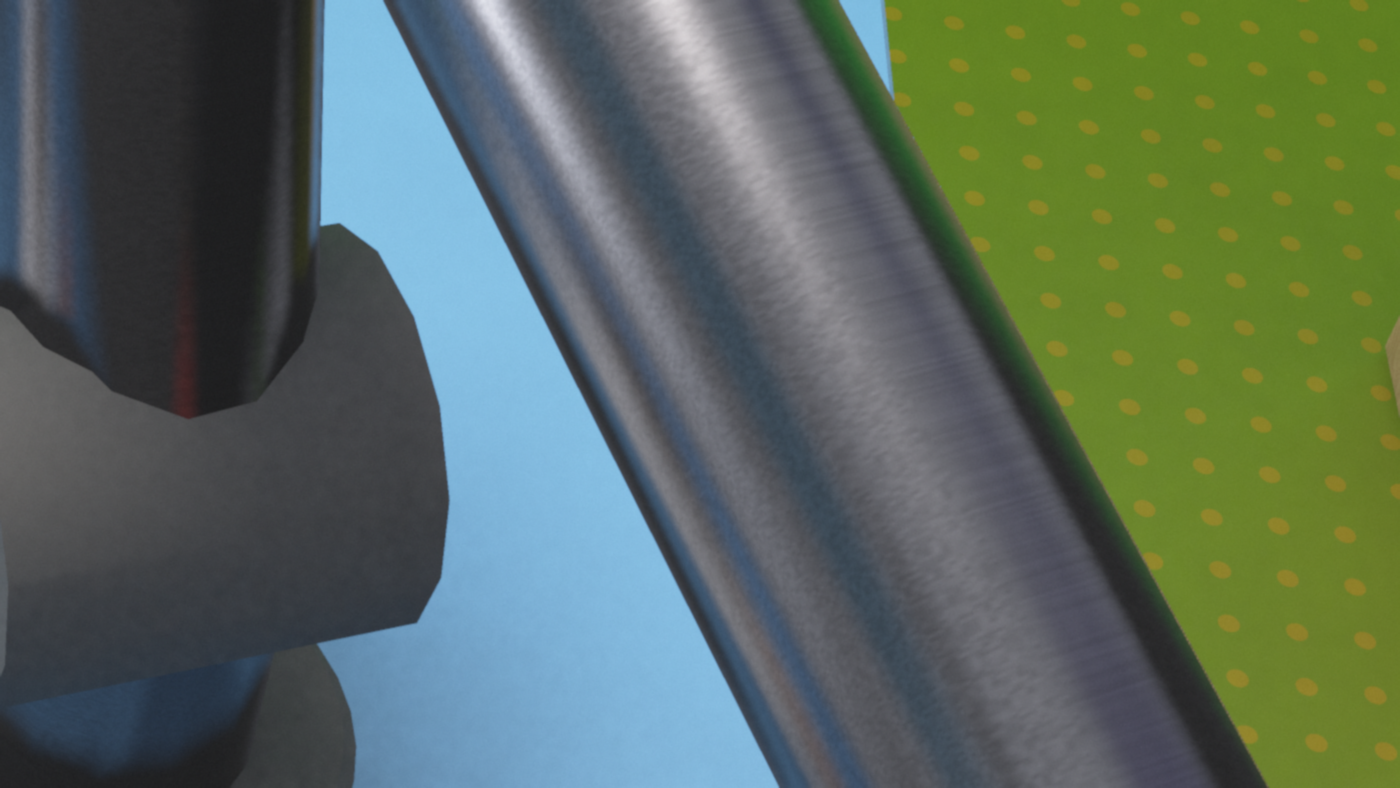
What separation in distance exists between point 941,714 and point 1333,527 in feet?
5.794

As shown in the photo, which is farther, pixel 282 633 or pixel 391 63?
pixel 391 63

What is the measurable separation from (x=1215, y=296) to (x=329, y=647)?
1460mm

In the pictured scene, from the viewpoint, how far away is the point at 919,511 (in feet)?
2.542

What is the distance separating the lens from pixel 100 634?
1.026 m

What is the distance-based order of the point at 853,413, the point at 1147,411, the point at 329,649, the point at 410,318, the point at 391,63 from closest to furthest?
1. the point at 853,413
2. the point at 410,318
3. the point at 329,649
4. the point at 391,63
5. the point at 1147,411

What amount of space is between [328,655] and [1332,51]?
1.691m

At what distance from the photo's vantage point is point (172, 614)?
1.033 meters

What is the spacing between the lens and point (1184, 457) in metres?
2.513

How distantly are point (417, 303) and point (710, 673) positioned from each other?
0.518ft

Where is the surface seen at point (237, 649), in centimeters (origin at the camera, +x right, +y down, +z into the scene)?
(-11.1, 6.2, 105.9)

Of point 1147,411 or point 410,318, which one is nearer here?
point 410,318

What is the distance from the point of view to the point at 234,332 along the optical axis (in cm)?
102.1

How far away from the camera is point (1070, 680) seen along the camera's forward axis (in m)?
0.763

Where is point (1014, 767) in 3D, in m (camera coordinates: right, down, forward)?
(0.054, 0.064, 0.758)

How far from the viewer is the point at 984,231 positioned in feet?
8.559

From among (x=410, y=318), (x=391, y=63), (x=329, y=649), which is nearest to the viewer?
(x=410, y=318)

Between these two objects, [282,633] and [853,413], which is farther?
[282,633]

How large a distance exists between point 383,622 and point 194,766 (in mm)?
68

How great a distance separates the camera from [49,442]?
1.010 metres

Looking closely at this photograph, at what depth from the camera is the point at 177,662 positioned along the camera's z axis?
1053 mm

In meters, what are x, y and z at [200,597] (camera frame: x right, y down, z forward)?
(-0.118, 0.048, 1.034)
